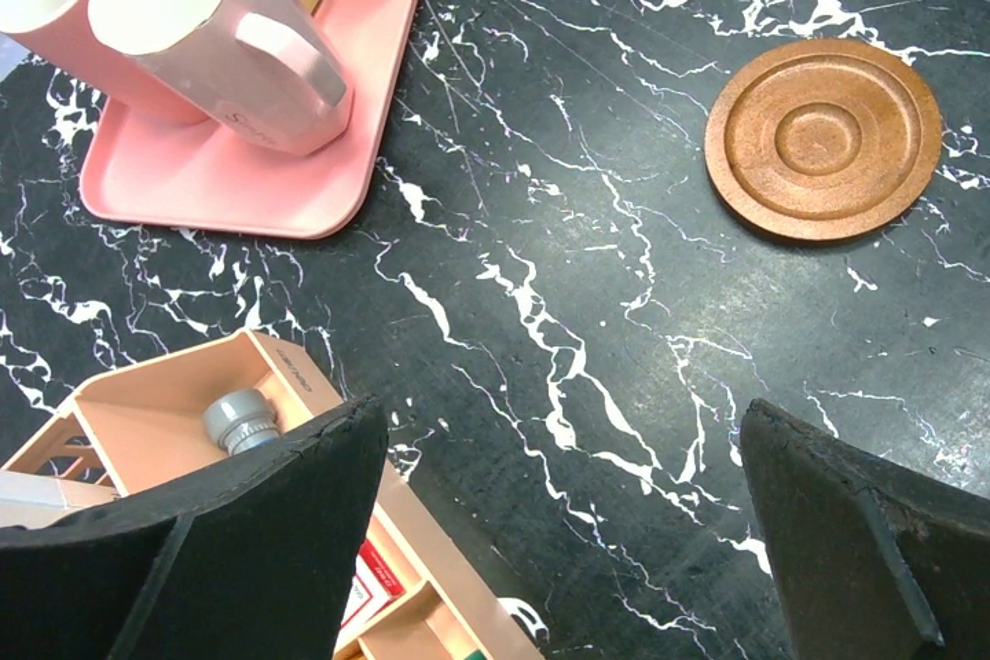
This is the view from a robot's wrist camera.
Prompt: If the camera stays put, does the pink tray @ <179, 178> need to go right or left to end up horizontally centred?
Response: right

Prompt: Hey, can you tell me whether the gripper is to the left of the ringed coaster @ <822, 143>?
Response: yes

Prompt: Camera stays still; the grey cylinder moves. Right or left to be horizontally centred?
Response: right

